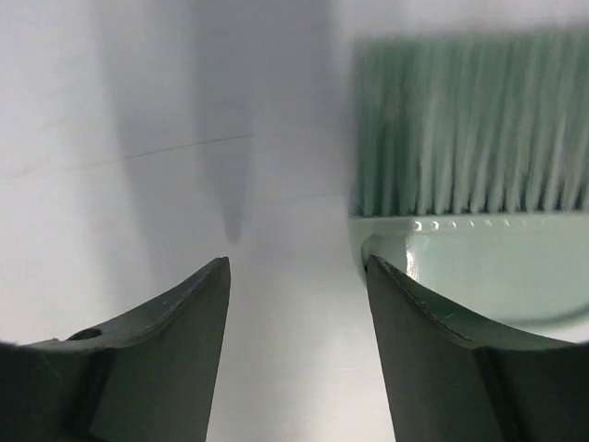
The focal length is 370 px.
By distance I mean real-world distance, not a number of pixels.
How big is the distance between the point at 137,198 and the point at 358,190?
9.5cm

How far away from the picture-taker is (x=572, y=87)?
0.131 metres

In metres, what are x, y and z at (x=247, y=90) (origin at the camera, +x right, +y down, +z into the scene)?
(-0.018, -0.051, 0.142)

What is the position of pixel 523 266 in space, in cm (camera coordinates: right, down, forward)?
(9.6, 1.9, 15.0)

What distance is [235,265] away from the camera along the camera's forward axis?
0.162 meters

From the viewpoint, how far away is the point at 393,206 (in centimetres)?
14.9

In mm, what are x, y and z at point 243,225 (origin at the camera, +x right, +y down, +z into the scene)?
(-22, 2, 157)

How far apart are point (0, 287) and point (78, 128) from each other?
9.1cm

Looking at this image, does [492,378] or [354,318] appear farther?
[354,318]

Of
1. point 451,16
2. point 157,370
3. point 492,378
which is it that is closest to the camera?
point 492,378

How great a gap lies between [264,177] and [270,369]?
9.4 cm

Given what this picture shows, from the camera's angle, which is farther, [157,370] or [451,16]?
[451,16]

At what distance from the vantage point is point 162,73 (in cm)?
14.3

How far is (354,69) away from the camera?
0.447 ft

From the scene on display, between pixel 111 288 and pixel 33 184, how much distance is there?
57 mm

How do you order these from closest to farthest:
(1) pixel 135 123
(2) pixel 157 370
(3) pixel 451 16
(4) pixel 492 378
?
(4) pixel 492 378 → (2) pixel 157 370 → (3) pixel 451 16 → (1) pixel 135 123

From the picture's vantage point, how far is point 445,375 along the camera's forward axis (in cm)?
6.6

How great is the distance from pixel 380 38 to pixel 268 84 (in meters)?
0.045

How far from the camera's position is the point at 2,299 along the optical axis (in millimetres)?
178

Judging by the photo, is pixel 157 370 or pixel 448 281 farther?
pixel 448 281

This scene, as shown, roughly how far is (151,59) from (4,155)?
8.0 centimetres

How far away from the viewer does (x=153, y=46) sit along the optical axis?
0.460 ft

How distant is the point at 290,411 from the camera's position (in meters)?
0.182
